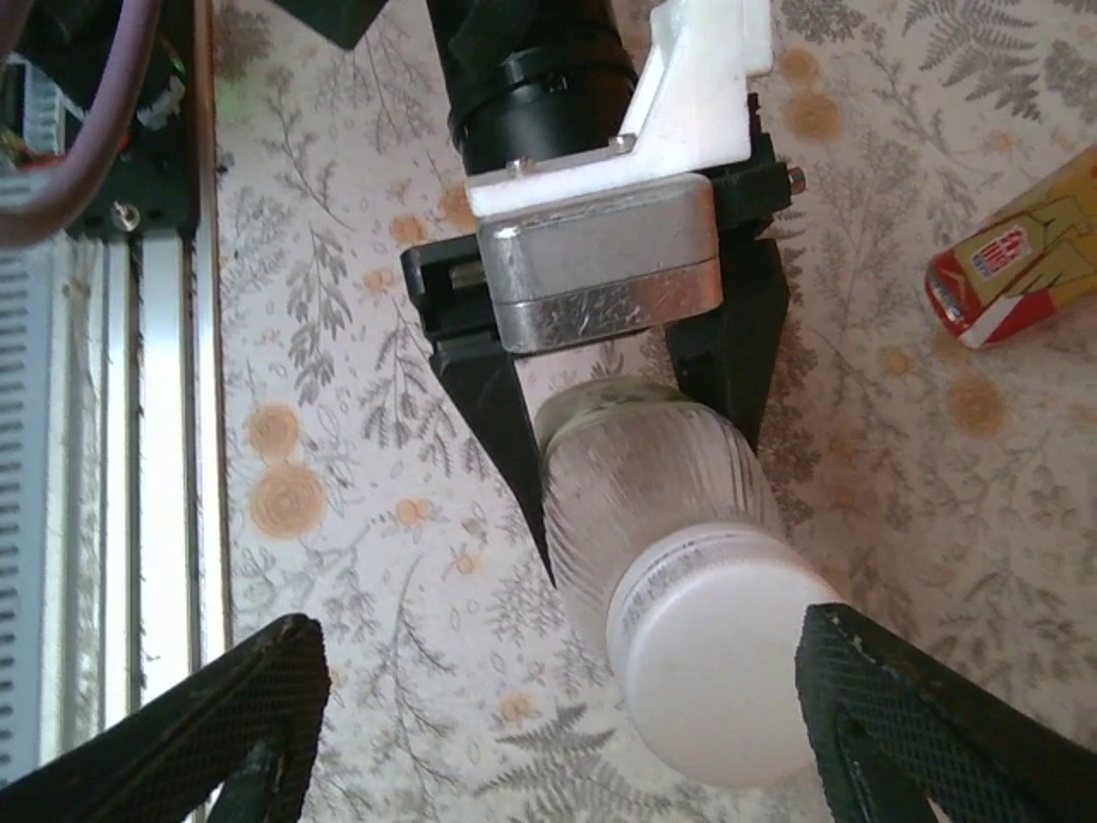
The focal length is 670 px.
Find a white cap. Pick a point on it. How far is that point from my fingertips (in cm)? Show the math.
Where the fingertips would meet: pixel (565, 641), depth: about 9.6 cm
White cap: pixel (707, 609), depth: about 10.4 cm
Forward = object depth - fingertip depth = 10.4 - 9.6 = 0.8 cm
Right of the fingertips: about 2.2 cm
Down from the fingertips: about -0.2 cm
Straight-line distance = sqrt(forward^2 + right^2 + down^2) = sqrt(0.8^2 + 2.2^2 + (-0.2)^2) = 2.3 cm
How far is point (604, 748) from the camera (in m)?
0.341
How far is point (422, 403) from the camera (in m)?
0.378
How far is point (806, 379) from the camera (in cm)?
39.7
